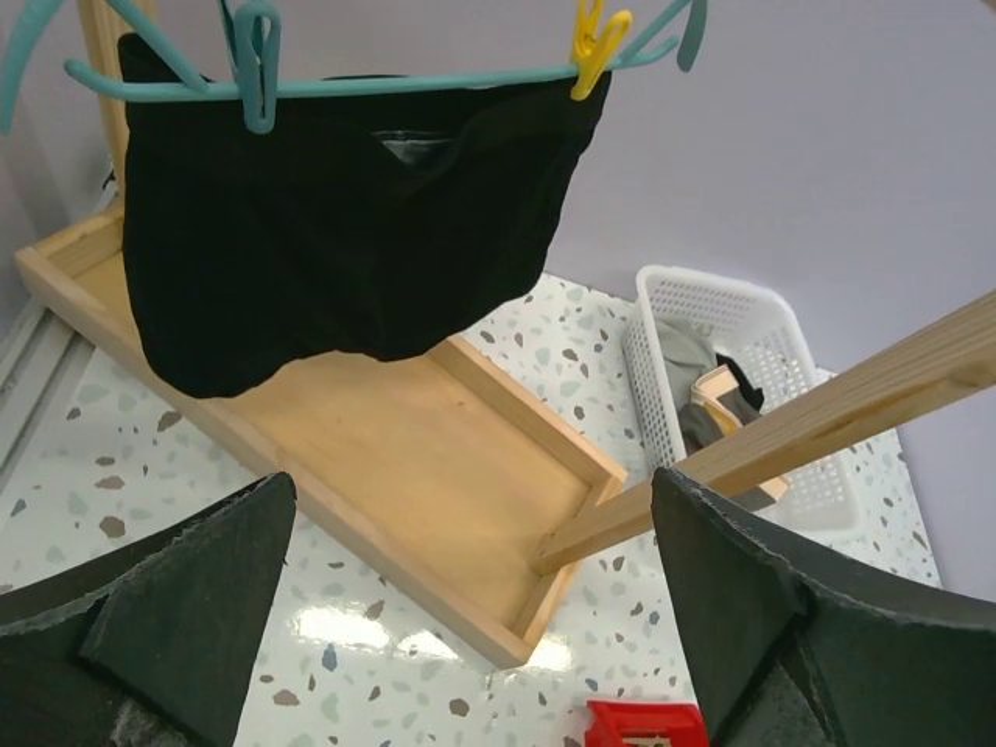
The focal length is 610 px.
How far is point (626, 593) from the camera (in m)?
0.655
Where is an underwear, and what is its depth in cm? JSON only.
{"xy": [341, 234], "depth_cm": 34.9}
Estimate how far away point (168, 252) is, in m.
0.311
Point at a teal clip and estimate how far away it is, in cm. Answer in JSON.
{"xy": [254, 61], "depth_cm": 22.9}
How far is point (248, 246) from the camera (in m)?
0.321
